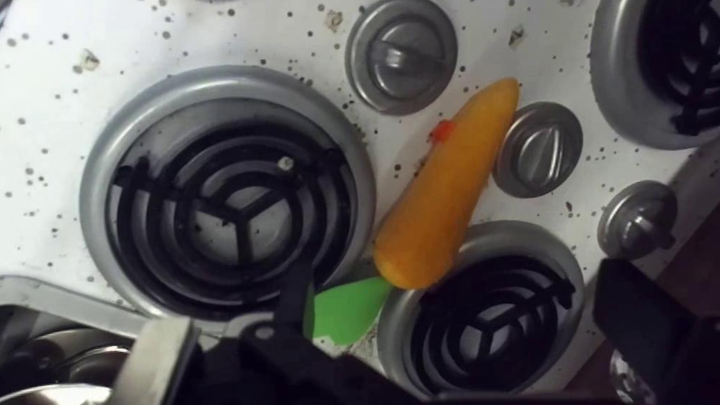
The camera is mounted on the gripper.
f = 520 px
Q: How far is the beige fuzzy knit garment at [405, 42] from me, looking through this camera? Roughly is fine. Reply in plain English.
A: I don't see any beige fuzzy knit garment in this image.
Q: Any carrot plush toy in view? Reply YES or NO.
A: YES.
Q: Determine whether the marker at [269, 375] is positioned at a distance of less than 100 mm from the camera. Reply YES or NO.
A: I'd need a view that shows the marker, and this one doesn't.
